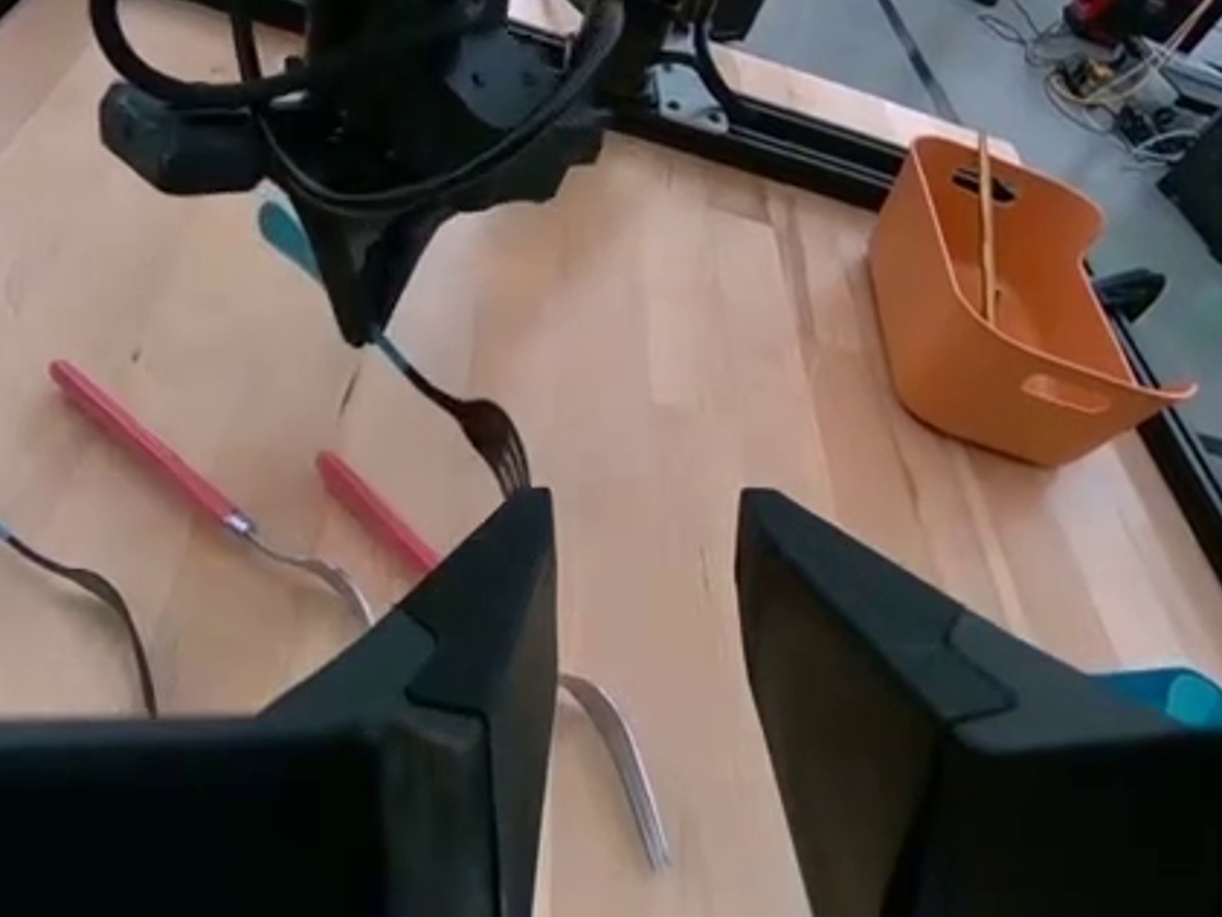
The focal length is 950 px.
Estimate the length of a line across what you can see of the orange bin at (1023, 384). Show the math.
Actual size ≈ 21.6 cm
Edge pixels: (915, 144), (1079, 457)
Apparent size = √((1079 − 915)² + (457 − 144)²) = 353 px
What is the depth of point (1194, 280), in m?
2.936
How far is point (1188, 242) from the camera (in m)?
3.110
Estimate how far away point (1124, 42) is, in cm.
400.1
